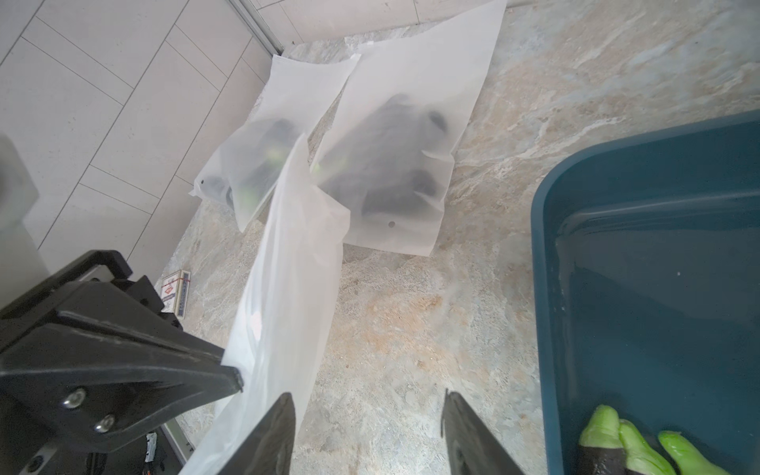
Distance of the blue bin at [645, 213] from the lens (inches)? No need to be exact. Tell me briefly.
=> About 9 inches from the camera.
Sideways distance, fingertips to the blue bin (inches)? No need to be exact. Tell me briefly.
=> Roughly 9 inches to the right for the blue bin.
